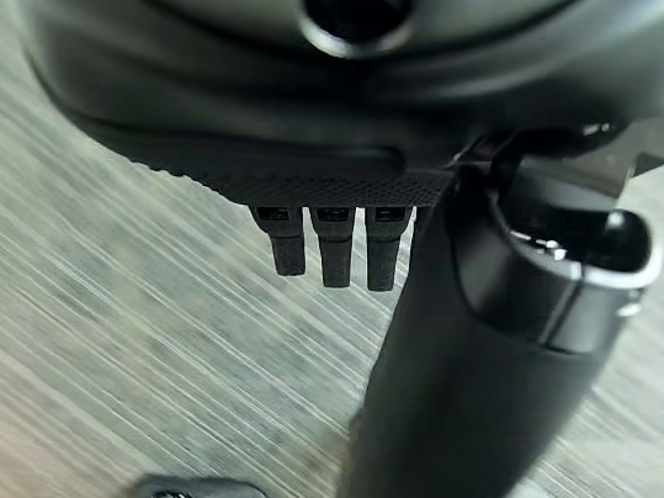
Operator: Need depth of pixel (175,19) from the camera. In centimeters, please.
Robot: 4.7 centimeters.
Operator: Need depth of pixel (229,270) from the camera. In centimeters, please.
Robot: 64.3 centimeters.
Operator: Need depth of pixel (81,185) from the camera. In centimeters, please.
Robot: 65.8 centimeters.
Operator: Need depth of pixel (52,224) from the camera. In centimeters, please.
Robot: 64.8 centimeters.
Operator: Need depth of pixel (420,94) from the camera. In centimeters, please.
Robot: 4.8 centimeters.
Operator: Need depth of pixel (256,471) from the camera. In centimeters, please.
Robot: 59.6 centimeters.
